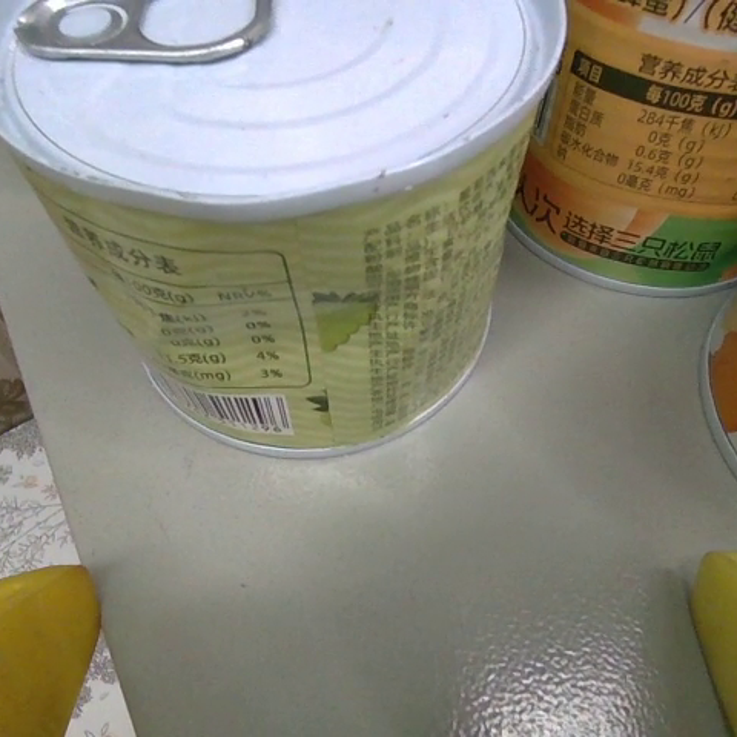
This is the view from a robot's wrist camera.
- Picture this frame reflected across its horizontal center line. On which side of the green-labelled can at (272, 215), right or left, does the orange-labelled can at (685, 138) land?
= right
- Which direction, right or left, is a sideways-moving arm going if it passes over the green-labelled can at (272, 215) before the orange-labelled can at (685, 138)?
= right
- If they were exactly equal in size, which would fill more of the frame: the green-labelled can at (272, 215) or the orange-labelled can at (685, 138)?
= the green-labelled can
